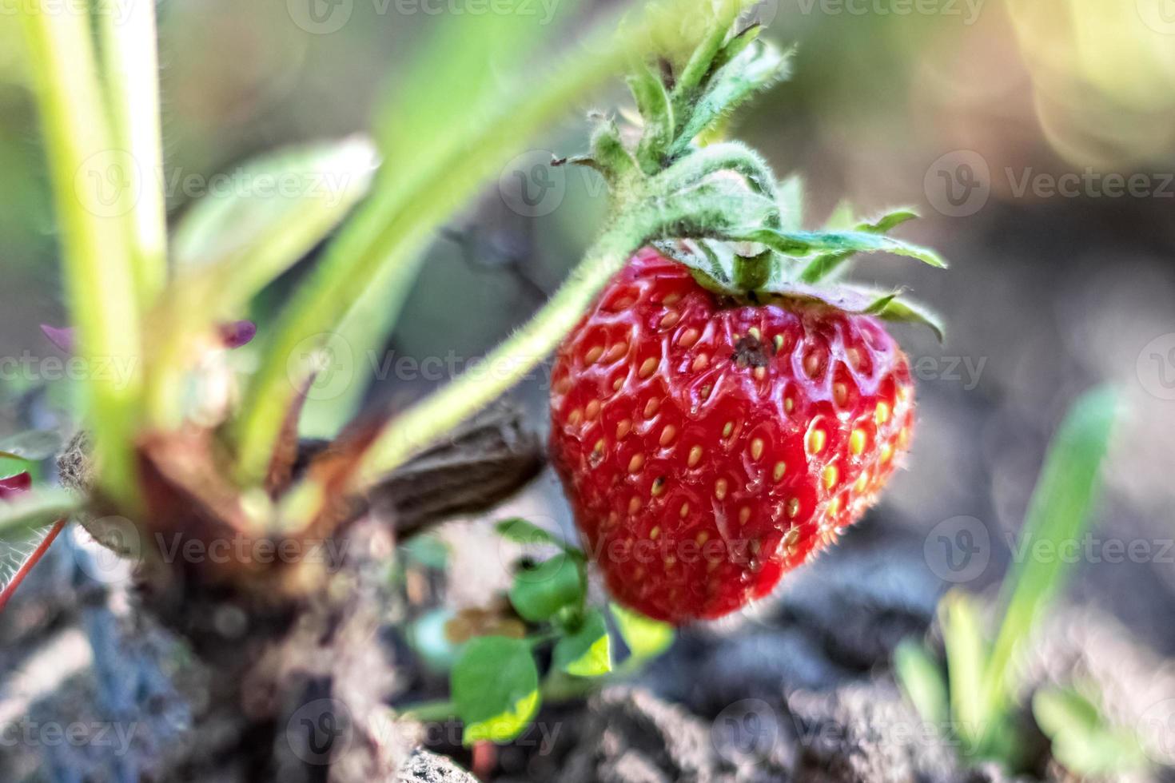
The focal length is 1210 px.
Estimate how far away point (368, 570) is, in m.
0.089
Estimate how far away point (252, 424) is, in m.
0.086
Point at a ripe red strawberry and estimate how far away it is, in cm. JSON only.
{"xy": [720, 435], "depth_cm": 8.6}
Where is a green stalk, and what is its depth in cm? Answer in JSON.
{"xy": [487, 383], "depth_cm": 8.4}
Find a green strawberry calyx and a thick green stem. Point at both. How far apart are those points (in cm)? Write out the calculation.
Green strawberry calyx: pixel (735, 188), depth ≈ 8.0 cm
Thick green stem: pixel (399, 242), depth ≈ 8.3 cm
Offset across the image ≈ 2.3 cm
Depth offset = 8.3 − 8.0 = 0.3 cm
Distance = √(offset across the image² + depth offset²) = √(2.3² + 0.3²) = 2.3 cm
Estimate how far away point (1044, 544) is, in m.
0.122
